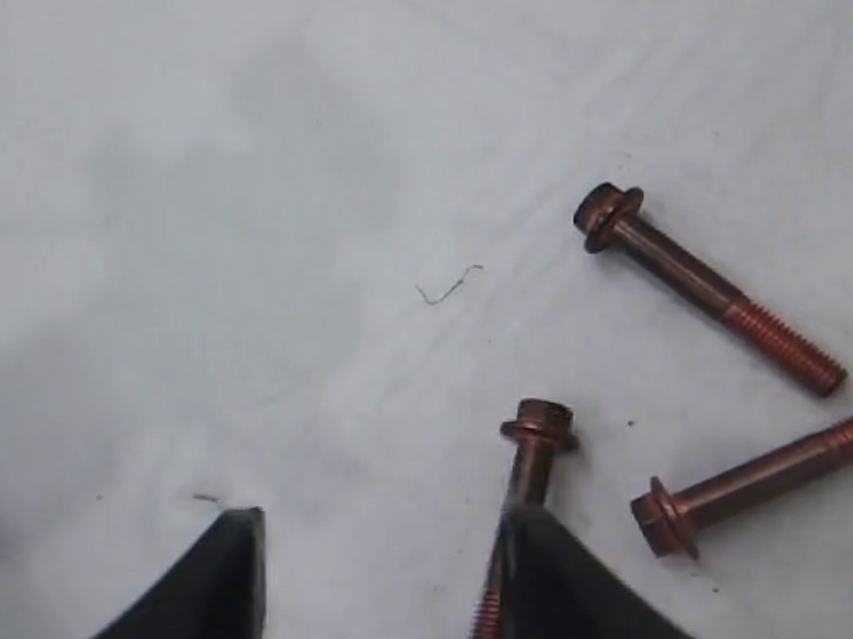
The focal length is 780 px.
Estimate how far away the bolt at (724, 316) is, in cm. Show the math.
True size ~ 7.0 cm
Edge pixels: (587, 196), (803, 385)
Size in pixels = sqrt((803 - 587)**2 + (385 - 196)**2) = 287 px
Distance = focal length * true size / size in pixels = 780 * 7.0 / 287 = 19.0 cm
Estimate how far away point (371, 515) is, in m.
0.229
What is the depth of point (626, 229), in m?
0.204
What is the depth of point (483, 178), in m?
0.233
